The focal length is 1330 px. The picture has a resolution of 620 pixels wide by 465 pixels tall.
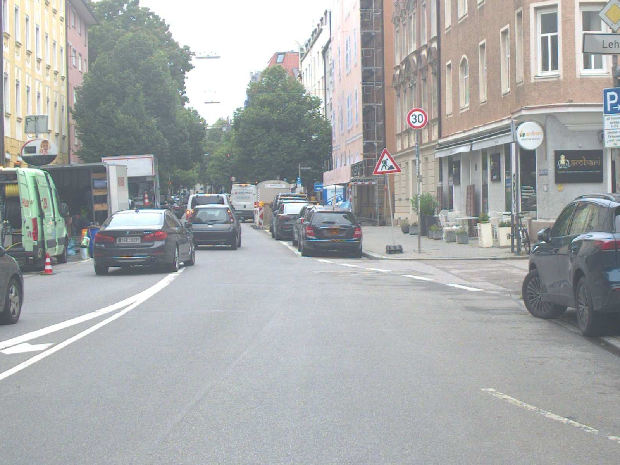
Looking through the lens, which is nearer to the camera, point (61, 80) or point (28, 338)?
point (28, 338)

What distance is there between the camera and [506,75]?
44.0m

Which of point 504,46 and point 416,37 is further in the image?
point 416,37

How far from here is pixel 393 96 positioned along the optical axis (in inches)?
2980

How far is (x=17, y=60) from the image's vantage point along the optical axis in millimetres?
63408

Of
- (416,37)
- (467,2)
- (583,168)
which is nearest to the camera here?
(583,168)

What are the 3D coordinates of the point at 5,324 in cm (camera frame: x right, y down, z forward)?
(-387, 116, 1694)

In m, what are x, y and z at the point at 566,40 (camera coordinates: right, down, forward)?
(7.94, -5.90, 41.00)

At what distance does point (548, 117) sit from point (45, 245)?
14.5 m

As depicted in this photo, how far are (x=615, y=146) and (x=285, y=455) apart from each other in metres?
30.4

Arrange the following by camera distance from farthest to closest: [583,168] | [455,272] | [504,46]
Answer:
[504,46] > [583,168] > [455,272]

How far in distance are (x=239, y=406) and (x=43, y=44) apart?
2536 inches

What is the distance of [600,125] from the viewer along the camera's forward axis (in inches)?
1452

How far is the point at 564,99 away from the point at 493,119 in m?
9.62

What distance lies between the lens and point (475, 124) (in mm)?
50334

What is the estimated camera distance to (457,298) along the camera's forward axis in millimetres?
22020

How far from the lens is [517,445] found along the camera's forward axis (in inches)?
335

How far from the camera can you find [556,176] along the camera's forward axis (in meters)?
37.6

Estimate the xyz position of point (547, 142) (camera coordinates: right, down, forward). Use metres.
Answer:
(6.65, -2.50, 37.15)

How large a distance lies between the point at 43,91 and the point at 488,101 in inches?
1274

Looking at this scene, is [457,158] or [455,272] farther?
[457,158]

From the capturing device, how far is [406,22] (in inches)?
2695

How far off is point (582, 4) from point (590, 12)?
0.30m
